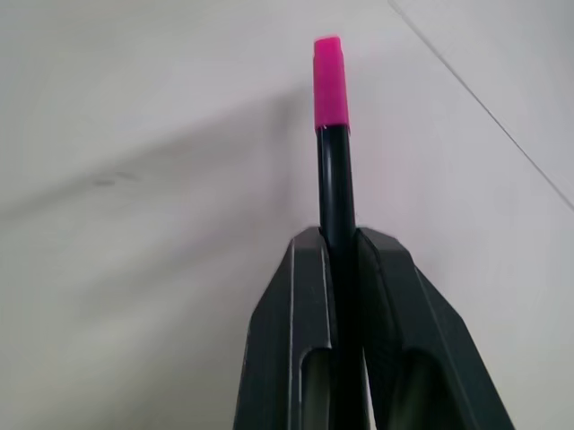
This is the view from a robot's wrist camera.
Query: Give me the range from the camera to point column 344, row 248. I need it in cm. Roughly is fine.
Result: 9
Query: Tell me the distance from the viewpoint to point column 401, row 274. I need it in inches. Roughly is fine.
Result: 3
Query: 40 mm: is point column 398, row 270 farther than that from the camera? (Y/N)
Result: Y
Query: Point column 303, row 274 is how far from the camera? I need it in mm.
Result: 69
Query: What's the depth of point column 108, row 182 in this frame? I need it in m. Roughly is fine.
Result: 0.15
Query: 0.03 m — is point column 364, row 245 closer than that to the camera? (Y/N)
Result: N
